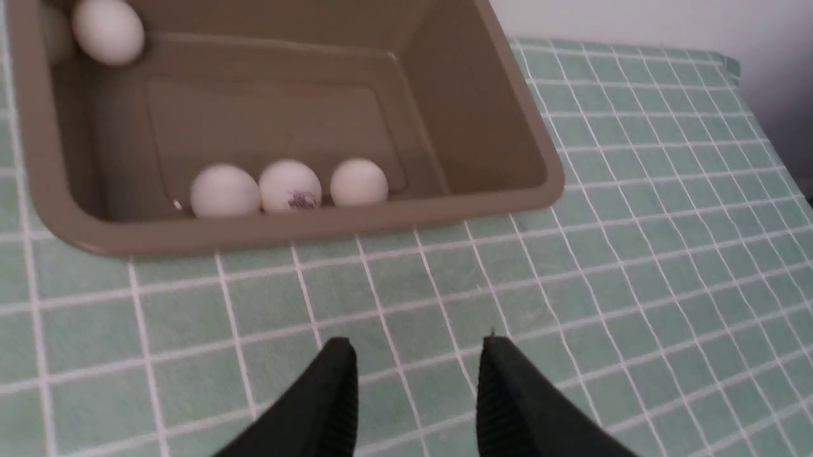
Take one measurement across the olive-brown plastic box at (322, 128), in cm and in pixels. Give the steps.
Real span ≈ 29.5 cm
Opposite edges: (22, 128), (545, 128)
Span in the image = 545 − 22 = 523 px
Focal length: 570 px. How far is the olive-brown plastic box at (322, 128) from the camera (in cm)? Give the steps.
Depth = focal length × real span ÷ span in the image = 570 × 29.5 ÷ 523 = 32.2 cm
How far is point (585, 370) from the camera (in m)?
0.45
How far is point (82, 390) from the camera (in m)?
0.29
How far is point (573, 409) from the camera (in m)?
0.09
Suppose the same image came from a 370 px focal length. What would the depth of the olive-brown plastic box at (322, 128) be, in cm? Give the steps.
Depth = focal length × real span ÷ span in the image = 370 × 29.5 ÷ 523 = 20.9 cm
